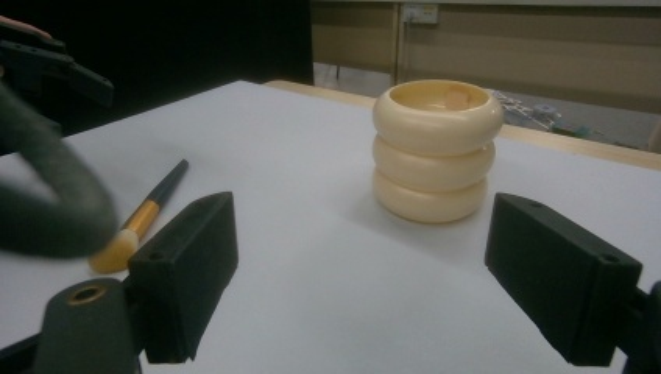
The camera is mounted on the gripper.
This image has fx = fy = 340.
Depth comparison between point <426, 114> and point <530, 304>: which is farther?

point <426, 114>

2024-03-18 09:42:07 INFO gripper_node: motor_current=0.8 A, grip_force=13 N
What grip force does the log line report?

The log line reports a grip force of 13 N.

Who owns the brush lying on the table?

The photo can't show who owns the brush, so I can't tell.

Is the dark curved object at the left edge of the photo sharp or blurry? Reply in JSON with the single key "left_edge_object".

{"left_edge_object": "blurry"}

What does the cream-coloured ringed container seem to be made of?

It seems to be made of a smooth, glossy material such as plastic or glazed ceramic.

